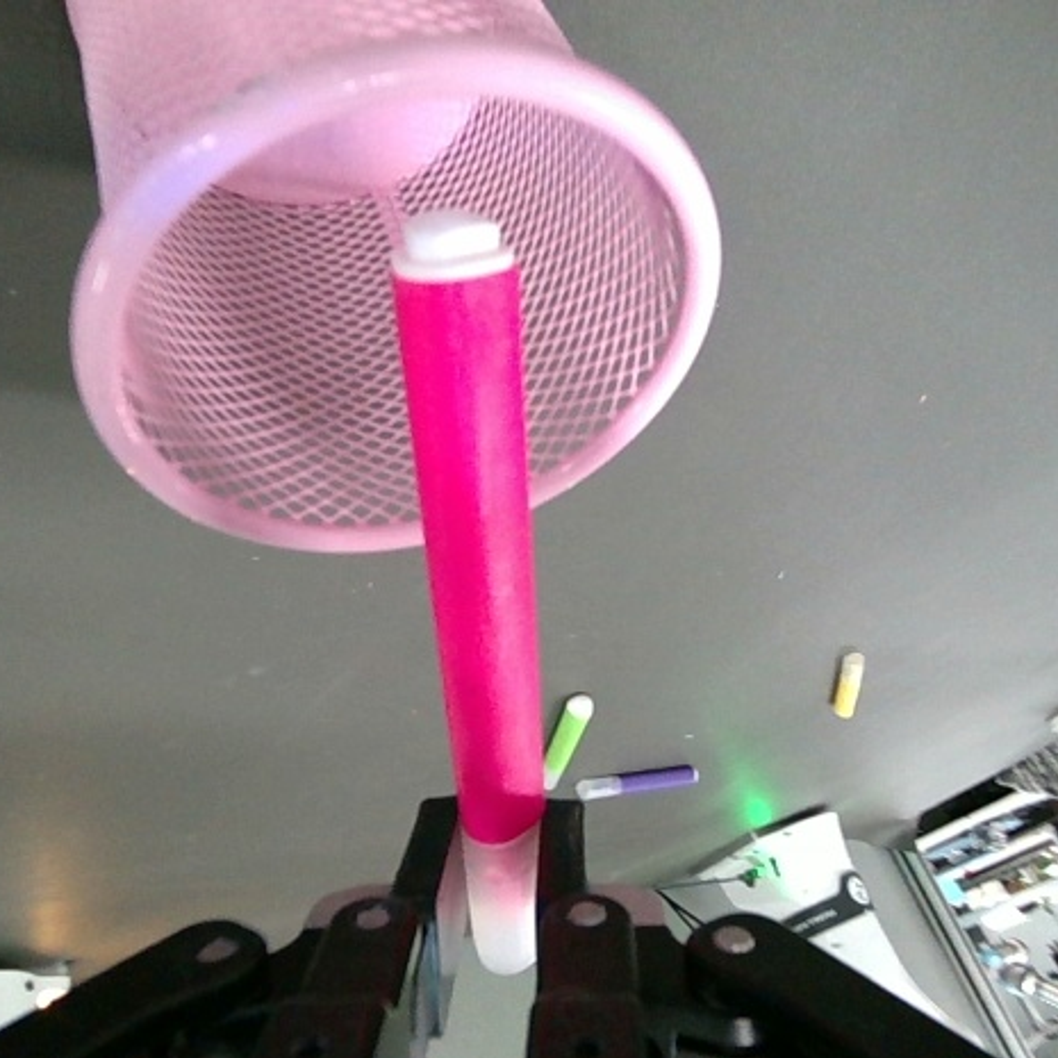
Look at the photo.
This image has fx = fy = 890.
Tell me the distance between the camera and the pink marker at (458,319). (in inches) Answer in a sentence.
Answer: From the viewpoint of this photo, the pink marker at (458,319) is 3.8 in away.
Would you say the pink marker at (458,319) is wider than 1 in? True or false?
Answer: false
